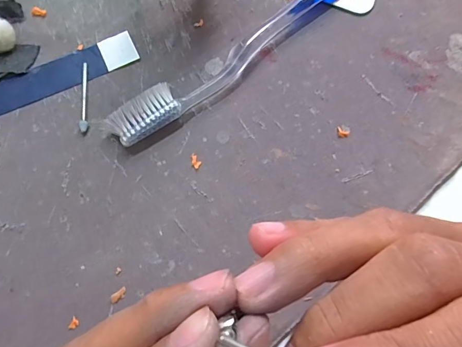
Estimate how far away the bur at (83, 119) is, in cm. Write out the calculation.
Edge pixels: (84, 62), (83, 134)
Actual size ≈ 3.9 cm
Apparent size = √((84 − 83)² + (134 − 62)²) = 72 px
Focal length ≈ 400 px
Distance = focal length × actual size ÷ apparent size = 400 × 3.9 ÷ 72 = 21.7 cm
